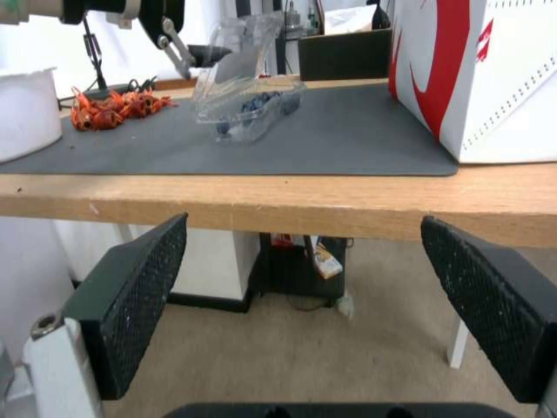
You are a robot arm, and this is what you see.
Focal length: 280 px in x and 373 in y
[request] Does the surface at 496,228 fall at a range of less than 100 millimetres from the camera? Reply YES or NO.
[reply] NO
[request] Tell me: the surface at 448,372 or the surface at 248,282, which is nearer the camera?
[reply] The surface at 448,372
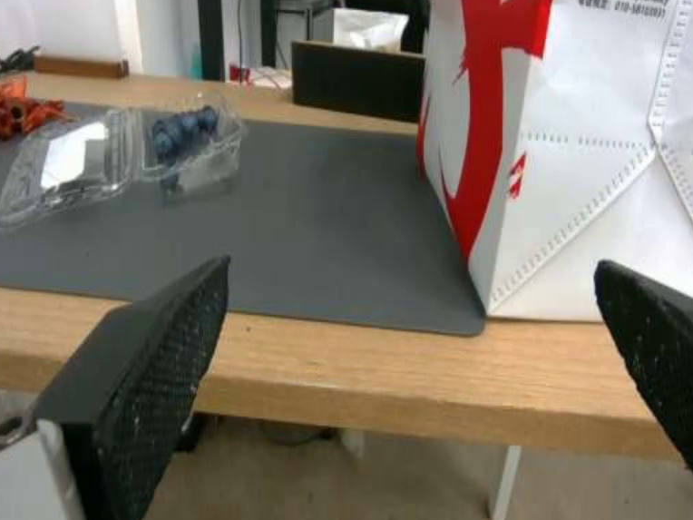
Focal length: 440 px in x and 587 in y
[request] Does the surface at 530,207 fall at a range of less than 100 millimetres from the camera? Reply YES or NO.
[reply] NO
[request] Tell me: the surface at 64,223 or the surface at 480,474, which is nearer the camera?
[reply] The surface at 64,223
